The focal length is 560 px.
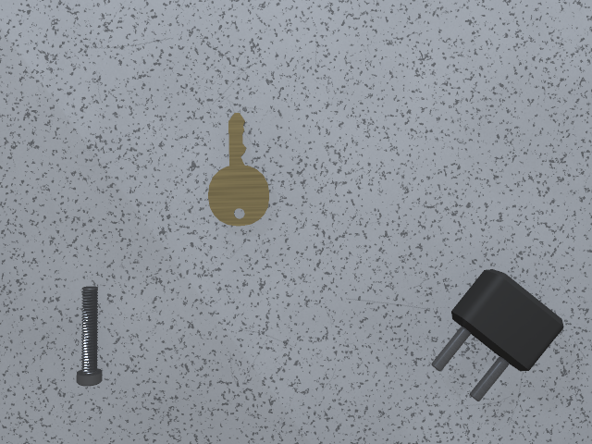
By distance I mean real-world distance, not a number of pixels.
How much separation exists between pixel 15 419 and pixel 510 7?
0.810 feet

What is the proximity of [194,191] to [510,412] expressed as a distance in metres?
0.15

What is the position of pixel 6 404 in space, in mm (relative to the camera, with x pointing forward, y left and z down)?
(210, 111, 70)

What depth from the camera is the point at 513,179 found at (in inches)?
8.72

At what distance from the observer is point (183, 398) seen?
215 millimetres

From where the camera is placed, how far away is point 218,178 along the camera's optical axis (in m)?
0.21

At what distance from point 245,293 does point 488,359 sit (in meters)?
0.10

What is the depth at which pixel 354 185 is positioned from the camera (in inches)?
8.53

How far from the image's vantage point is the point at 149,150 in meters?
0.21

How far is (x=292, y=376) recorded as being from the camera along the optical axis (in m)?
0.22

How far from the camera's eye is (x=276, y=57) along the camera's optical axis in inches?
8.33

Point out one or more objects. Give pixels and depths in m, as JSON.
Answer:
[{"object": "charger", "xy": [501, 326], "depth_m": 0.208}, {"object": "bolt", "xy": [90, 339], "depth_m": 0.204}, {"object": "key", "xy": [238, 183], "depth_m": 0.210}]

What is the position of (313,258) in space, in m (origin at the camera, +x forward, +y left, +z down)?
(0.217, -0.006, 0.014)

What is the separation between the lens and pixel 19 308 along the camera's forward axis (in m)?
0.21

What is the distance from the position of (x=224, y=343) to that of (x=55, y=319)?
0.213ft
